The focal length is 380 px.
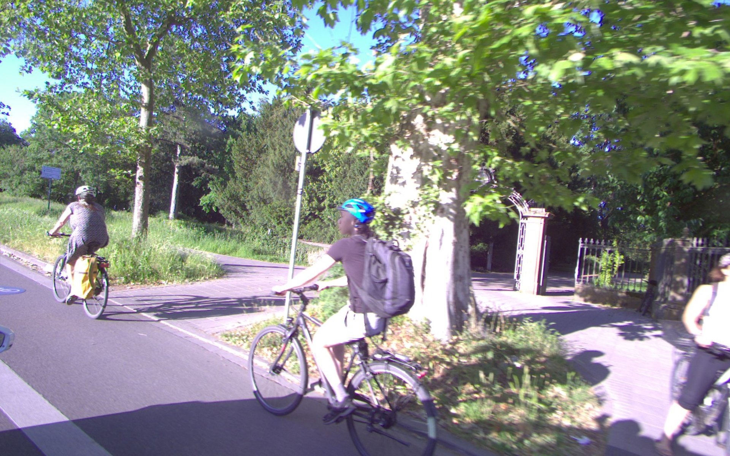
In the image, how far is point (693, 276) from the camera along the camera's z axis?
8.76 meters

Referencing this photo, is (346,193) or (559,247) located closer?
(346,193)

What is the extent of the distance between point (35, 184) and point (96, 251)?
200 feet

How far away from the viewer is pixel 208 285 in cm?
825

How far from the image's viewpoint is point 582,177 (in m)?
5.05

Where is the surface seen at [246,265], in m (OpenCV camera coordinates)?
(-4.04, 0.87, 12.58)

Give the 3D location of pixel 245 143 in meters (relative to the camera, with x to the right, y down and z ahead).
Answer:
(-13.37, -10.09, 41.43)

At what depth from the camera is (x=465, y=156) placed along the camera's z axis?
16.1 feet

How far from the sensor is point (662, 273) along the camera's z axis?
10477 millimetres

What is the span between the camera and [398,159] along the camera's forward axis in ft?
16.7

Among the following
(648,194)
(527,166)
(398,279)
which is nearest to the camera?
(398,279)

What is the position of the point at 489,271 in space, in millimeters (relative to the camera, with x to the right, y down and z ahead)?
(8582, 2213, 26139)

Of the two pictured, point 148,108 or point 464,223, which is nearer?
point 464,223

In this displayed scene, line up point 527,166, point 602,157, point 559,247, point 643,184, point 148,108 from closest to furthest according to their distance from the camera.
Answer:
point 527,166, point 602,157, point 643,184, point 148,108, point 559,247

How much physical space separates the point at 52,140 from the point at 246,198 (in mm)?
35758

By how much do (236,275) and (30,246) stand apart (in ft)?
15.9

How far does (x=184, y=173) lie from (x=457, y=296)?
68.9m

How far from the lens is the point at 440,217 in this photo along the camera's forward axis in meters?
4.75

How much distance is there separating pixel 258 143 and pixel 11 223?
3239 centimetres

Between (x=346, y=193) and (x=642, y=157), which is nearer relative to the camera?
(x=642, y=157)

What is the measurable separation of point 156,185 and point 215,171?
53.9 ft

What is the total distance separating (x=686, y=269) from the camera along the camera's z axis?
905 centimetres

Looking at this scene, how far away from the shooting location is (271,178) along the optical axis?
32.7 meters
